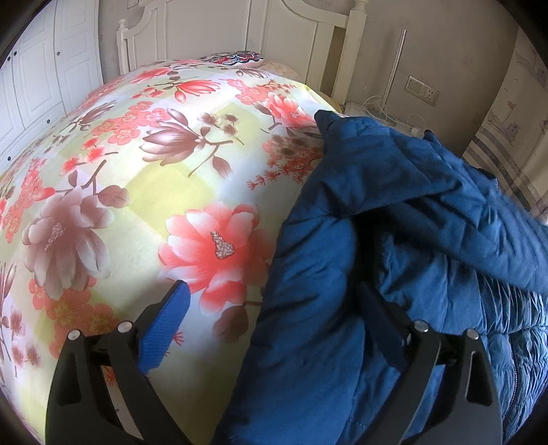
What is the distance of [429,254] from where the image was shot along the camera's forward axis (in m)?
0.10

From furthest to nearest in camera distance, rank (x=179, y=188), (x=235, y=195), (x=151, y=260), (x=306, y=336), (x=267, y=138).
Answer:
(x=267, y=138), (x=235, y=195), (x=179, y=188), (x=151, y=260), (x=306, y=336)

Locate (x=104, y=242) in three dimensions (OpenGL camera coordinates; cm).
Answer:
(-10.7, -1.0, -10.3)

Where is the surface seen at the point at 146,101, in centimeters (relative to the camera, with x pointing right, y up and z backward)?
(-13.9, 13.8, -17.0)

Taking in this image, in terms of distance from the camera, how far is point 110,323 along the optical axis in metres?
0.09

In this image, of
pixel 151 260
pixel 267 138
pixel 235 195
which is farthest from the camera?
pixel 267 138

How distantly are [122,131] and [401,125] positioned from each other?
1026mm

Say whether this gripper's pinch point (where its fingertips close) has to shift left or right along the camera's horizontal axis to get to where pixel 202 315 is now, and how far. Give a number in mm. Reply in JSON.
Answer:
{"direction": "left", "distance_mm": 42}

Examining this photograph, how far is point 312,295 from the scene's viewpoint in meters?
0.10

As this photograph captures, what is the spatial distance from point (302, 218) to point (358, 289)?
54 millimetres

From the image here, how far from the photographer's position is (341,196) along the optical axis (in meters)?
0.12

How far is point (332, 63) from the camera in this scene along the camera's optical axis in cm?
72.9

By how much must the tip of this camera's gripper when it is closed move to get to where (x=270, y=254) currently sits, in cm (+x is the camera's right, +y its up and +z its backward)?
(-0.1, 1.5, -1.7)

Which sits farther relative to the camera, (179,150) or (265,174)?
(265,174)

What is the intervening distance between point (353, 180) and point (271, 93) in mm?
220

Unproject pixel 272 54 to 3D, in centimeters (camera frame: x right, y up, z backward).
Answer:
(-0.1, 83.2, -76.8)

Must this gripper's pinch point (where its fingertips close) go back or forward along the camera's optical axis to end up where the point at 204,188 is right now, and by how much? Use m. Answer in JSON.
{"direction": "forward", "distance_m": 0.028}

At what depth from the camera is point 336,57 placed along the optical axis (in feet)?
2.30

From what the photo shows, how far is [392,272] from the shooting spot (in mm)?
99

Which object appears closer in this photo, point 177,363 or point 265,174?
point 177,363

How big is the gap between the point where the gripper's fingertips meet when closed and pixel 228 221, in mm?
56

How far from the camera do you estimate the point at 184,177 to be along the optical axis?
5.94 inches

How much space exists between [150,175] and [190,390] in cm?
14.7

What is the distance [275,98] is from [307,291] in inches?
10.51

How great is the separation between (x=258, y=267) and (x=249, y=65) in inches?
32.33

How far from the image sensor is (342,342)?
88mm

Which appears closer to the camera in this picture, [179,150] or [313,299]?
[313,299]
